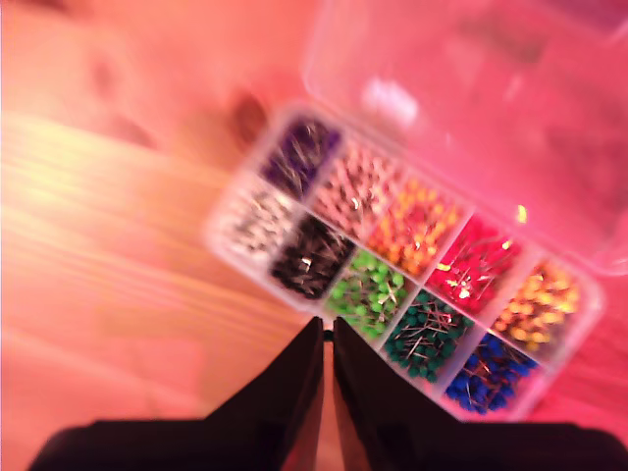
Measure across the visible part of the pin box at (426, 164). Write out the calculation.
True size ~ 12.2 cm
Edges: (307, 84), (593, 277)
Size in the image = sqrt((593 - 307)**2 + (277 - 84)**2) = 345 px
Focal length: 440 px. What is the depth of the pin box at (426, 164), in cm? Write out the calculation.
Depth = focal length * true size / size in the image = 440 * 12.2 / 345 = 15.6 cm
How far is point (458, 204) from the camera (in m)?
0.156
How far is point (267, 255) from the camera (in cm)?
16.7
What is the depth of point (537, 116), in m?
0.162
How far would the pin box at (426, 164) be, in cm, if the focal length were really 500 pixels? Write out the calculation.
Depth = focal length * true size / size in the image = 500 * 12.2 / 345 = 17.7 cm
